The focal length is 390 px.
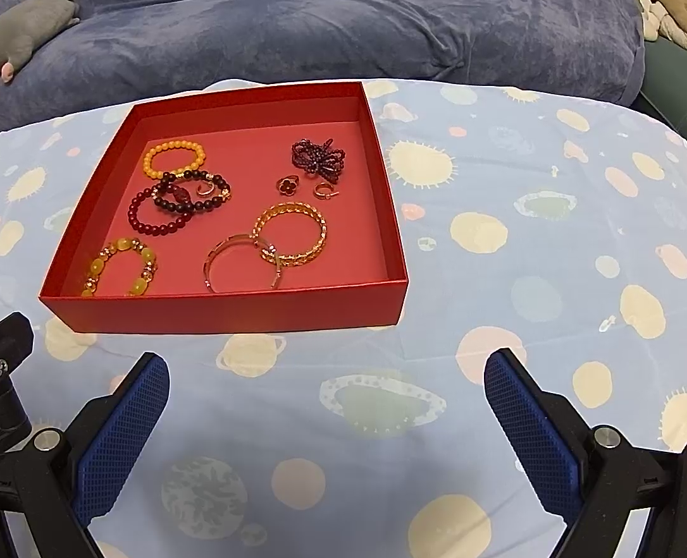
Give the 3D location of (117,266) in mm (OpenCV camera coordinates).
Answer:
(-180, -7, 277)

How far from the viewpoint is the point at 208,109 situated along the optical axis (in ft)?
1.16

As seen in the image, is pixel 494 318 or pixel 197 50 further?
pixel 197 50

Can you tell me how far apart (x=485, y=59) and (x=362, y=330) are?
0.82m

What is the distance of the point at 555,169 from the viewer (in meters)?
0.35

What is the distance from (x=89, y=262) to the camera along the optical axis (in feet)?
0.87

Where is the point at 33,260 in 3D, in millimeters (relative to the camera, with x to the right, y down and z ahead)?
(-285, -11, 279)

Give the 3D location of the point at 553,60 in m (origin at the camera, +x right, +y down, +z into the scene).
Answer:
(0.537, -0.532, 0.767)

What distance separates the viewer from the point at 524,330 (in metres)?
0.25

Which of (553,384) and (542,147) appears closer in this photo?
(553,384)

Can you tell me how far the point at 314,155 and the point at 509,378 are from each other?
11.45 inches

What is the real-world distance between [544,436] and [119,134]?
1.279ft

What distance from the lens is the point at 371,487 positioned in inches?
7.64

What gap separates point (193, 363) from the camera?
23.5 centimetres

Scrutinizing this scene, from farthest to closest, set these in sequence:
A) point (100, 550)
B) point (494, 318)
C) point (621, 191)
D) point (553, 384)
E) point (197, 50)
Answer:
point (197, 50) → point (621, 191) → point (494, 318) → point (553, 384) → point (100, 550)

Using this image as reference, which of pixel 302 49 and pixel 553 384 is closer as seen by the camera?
pixel 553 384

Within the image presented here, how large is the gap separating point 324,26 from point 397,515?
0.87 m

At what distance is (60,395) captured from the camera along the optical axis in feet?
0.70

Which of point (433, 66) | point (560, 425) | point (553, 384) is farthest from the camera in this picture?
point (433, 66)

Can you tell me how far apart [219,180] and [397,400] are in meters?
0.24

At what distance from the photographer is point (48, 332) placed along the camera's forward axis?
0.24 m

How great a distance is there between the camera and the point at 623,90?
81.0cm

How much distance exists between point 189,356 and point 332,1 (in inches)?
34.57
